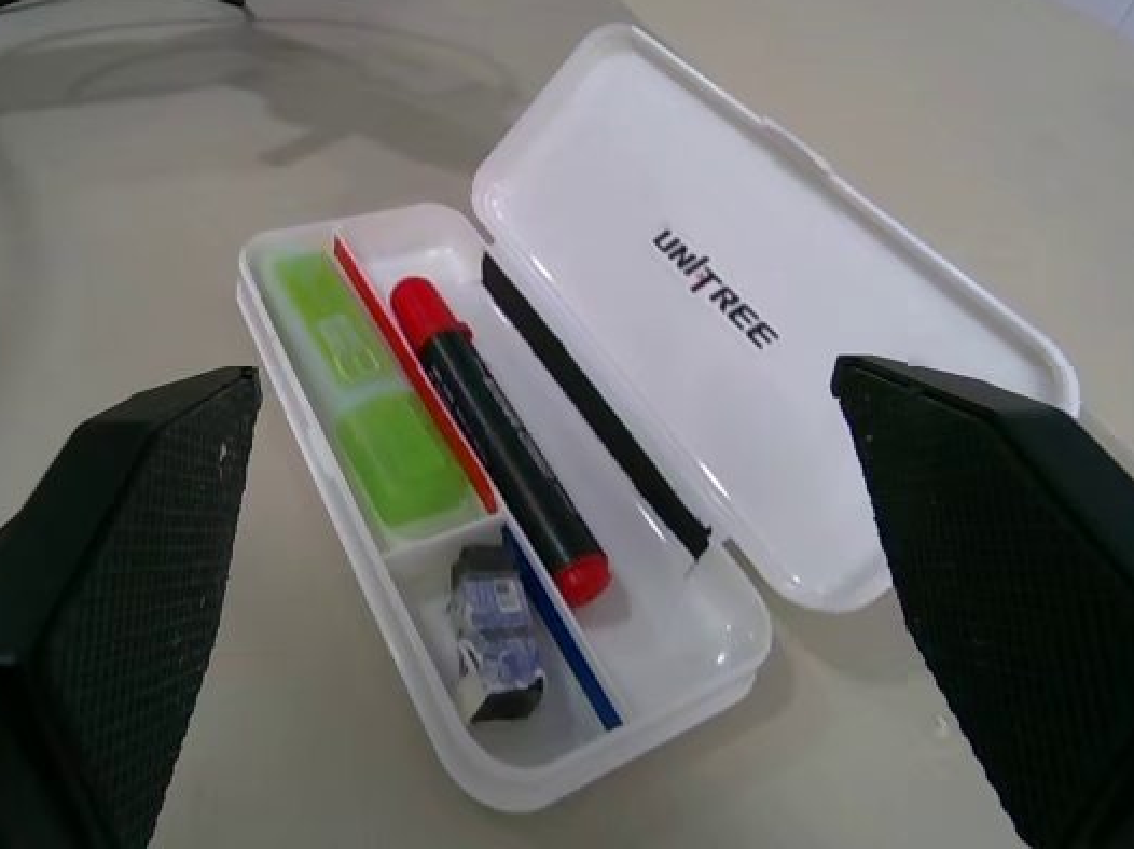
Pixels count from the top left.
the lid located at (x=693, y=251) / the red marker located at (x=568, y=548) distance:
9.9 cm
the red marker located at (x=568, y=548) depth value:
22.7 cm
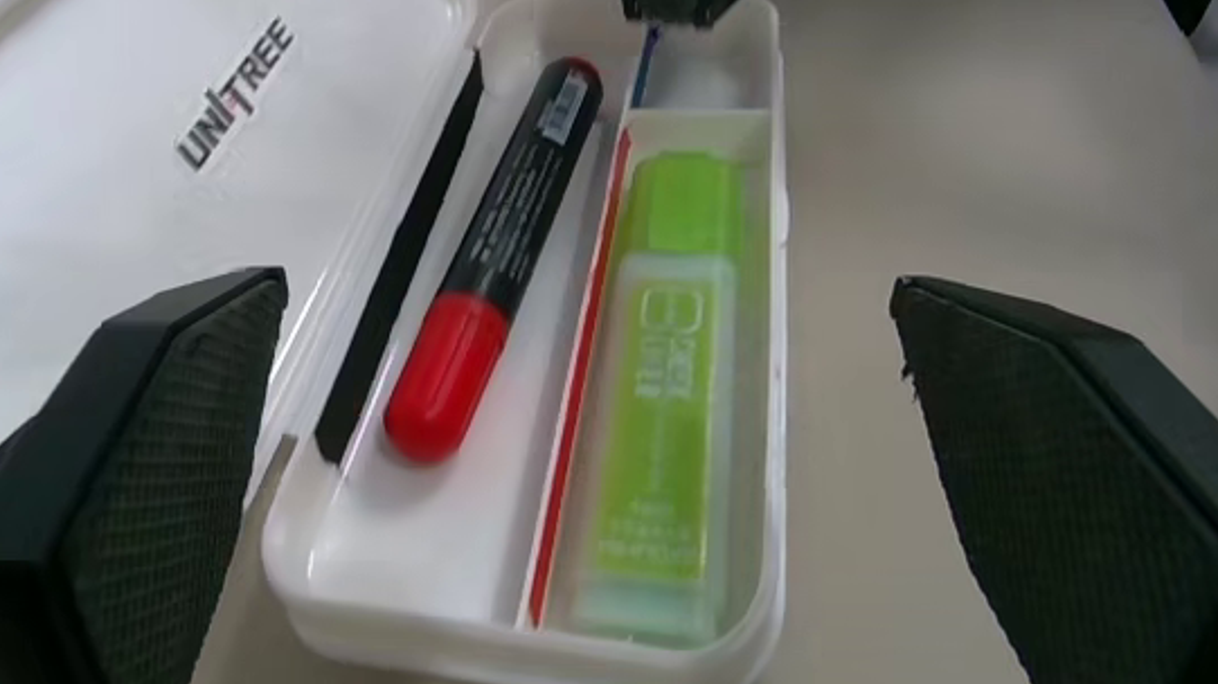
the red marker located at (x=455, y=354) / the lid located at (x=210, y=84) distance:
7.5 cm
the lid located at (x=210, y=84) depth value:
18.3 cm
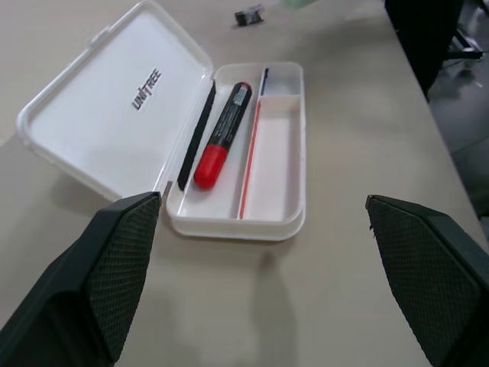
the lid located at (x=114, y=121) / the red marker located at (x=215, y=154) distance:
6.9 cm
the lid depth value:
18.3 cm
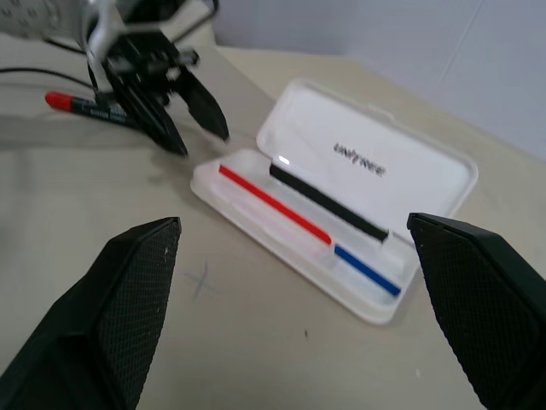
the lid located at (x=345, y=149) / the red marker located at (x=60, y=102) distance:
29.7 cm
the red marker located at (x=60, y=102) depth value:
34.8 cm
